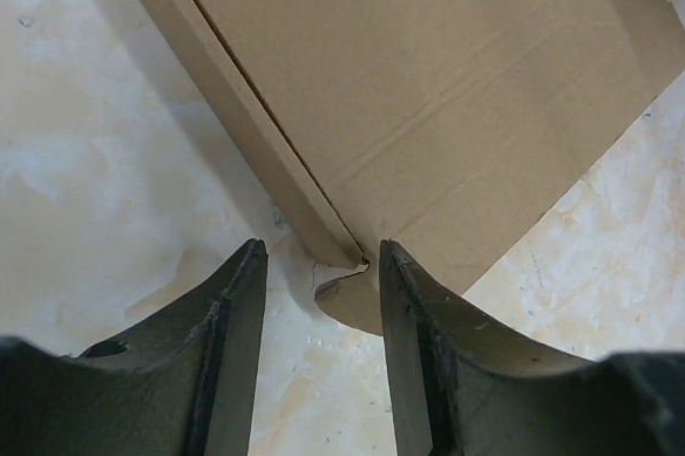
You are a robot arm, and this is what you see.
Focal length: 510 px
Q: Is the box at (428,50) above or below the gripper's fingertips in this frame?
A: above
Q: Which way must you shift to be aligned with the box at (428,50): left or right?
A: right
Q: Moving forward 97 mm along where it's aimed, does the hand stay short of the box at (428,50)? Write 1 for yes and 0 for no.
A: 0
